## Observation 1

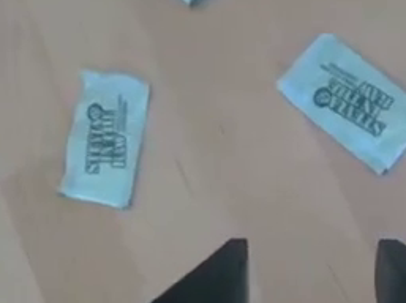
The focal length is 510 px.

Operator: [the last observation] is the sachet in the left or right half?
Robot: Left
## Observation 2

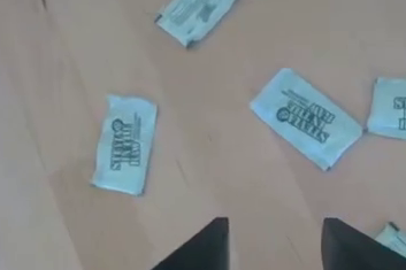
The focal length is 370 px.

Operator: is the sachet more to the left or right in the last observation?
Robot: Left
